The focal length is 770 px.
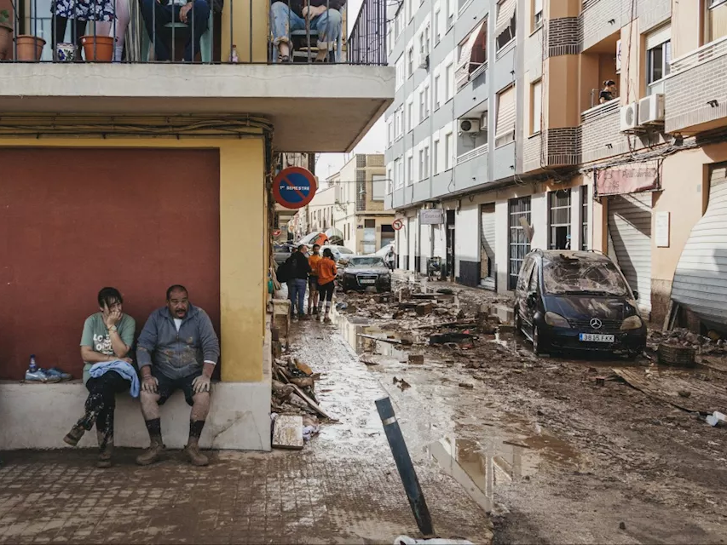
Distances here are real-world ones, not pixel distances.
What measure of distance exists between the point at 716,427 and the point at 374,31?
575 centimetres

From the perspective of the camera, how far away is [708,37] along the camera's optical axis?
51.5ft

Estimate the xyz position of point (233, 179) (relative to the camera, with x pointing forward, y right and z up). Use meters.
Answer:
(7.30, -1.26, 0.90)

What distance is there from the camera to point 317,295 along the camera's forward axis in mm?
21524

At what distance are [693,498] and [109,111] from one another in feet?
20.0

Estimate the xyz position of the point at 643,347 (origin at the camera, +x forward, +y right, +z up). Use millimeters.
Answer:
(13584, 4826, -1288)

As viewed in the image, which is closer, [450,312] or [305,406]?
[305,406]

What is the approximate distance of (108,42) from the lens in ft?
22.9

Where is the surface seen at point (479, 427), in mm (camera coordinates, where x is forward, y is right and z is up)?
(8812, 1310, -1758)

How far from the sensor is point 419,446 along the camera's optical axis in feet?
25.7

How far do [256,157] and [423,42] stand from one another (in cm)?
3798

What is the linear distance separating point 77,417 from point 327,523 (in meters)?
3.04

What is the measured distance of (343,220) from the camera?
7498 cm

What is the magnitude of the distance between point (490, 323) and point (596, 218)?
550 centimetres

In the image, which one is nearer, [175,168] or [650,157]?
[175,168]

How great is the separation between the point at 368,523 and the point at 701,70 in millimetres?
13114

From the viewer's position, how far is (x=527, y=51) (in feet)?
84.3

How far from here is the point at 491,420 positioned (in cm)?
913

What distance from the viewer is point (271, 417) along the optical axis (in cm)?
751

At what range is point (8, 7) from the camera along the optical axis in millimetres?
7445

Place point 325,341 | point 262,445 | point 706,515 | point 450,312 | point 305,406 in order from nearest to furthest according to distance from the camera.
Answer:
point 706,515
point 262,445
point 305,406
point 325,341
point 450,312

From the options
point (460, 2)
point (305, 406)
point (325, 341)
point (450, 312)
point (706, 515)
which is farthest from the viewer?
point (460, 2)

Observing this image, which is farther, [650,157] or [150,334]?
[650,157]
